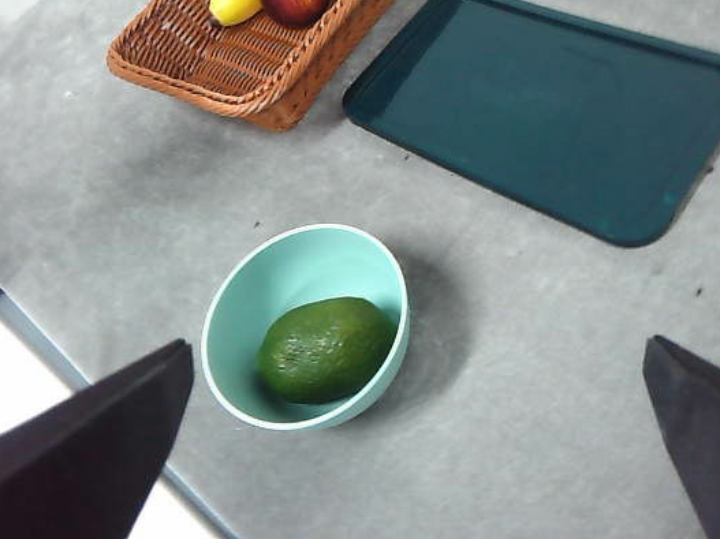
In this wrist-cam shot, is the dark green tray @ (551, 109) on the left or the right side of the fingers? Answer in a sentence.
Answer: The lateral correction needed for the dark green tray @ (551, 109) is to the right.
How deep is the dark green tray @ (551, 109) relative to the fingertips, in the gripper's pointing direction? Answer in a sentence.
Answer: The forward distance from the fingertips along the approach axis to the dark green tray @ (551, 109) is 33.2 cm.
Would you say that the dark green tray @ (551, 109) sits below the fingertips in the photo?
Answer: No.
